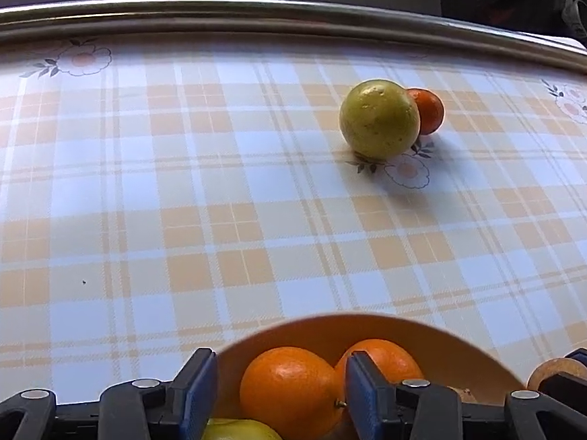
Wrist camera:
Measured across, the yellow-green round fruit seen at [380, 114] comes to 1.8 inches.
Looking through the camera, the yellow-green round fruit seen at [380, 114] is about 10.7 inches away.
